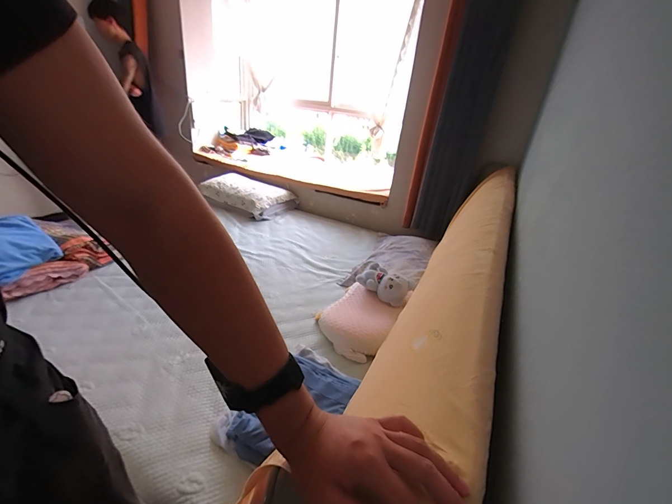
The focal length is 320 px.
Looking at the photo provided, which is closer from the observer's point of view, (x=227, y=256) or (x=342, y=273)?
(x=227, y=256)

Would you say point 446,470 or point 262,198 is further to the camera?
point 262,198

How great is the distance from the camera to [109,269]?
1.669 meters

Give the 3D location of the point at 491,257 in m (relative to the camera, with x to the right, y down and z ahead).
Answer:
(0.376, 0.013, 0.777)

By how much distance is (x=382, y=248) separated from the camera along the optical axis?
2.115m

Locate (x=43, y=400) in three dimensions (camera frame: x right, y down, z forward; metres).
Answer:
(-0.419, 0.213, 0.461)

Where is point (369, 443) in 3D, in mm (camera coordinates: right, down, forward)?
(31, 177, 298)

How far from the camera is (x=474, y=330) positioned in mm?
514

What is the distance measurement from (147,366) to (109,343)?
20.7 centimetres

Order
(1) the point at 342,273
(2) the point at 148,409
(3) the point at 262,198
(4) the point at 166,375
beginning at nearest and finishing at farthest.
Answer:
(2) the point at 148,409 < (4) the point at 166,375 < (1) the point at 342,273 < (3) the point at 262,198

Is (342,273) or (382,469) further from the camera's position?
(342,273)

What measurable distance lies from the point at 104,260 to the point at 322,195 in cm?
154.6

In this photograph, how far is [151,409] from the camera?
1.015 meters

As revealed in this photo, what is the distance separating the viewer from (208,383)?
1.133 meters

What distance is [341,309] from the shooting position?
1.450m

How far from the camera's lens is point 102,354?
117.9 centimetres

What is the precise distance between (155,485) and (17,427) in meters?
0.569

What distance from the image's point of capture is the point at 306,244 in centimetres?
219.7

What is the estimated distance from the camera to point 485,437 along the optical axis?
1.220 feet

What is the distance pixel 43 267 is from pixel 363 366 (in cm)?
146.3

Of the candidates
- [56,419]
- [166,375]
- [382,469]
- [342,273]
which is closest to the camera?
[382,469]

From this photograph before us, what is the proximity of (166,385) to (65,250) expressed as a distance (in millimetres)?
939

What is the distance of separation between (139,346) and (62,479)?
2.797 feet
